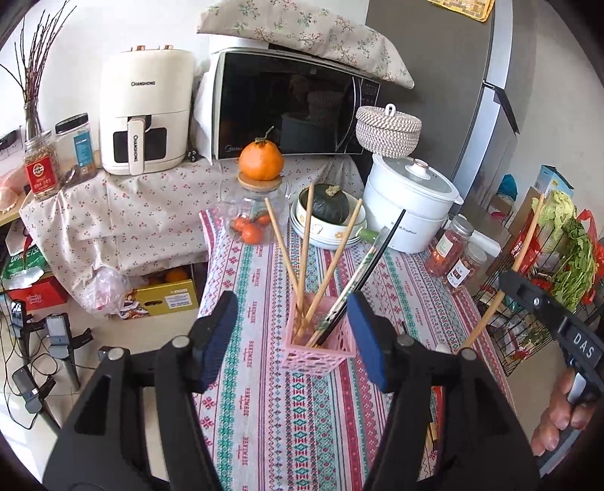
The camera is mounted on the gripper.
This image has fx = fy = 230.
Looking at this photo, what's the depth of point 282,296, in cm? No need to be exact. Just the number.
38
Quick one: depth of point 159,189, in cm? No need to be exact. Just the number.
47
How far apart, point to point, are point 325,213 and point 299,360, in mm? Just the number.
278
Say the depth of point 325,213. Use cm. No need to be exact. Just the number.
44
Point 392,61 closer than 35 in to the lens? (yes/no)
yes
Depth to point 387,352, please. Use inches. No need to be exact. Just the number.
3
